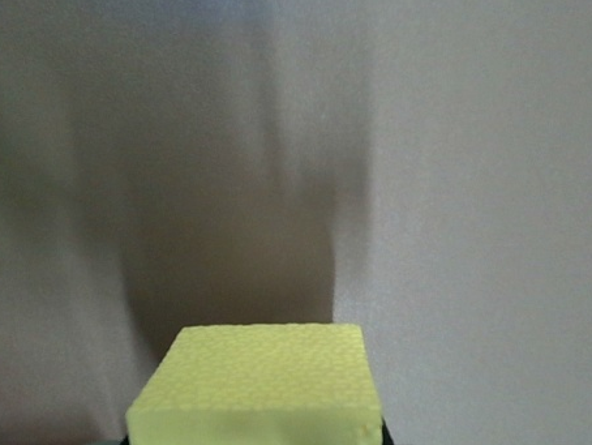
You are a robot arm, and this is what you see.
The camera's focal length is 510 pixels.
How far away from the viewer does the spot at pixel (5, 303) sit? (in meters)
=> 0.179
In this picture, how far from the camera is the spot at pixel (587, 349)? (in meters)
=> 0.209
Tell me if the spot at pixel (88, 140) is nearer to the camera than 0.4 m.
=> yep
Give me the depth of the spot at pixel (72, 315). (in meters)
=> 0.182
Please verify whether the lens is less than 0.39 m from the spot at pixel (571, 21).
=> yep
how far is the spot at pixel (587, 349) from the spot at pixel (72, 315) in real life
(in meters)
=> 0.207
From where this photo was taken, how far away is the spot at pixel (61, 419)? (in meters)
=> 0.194
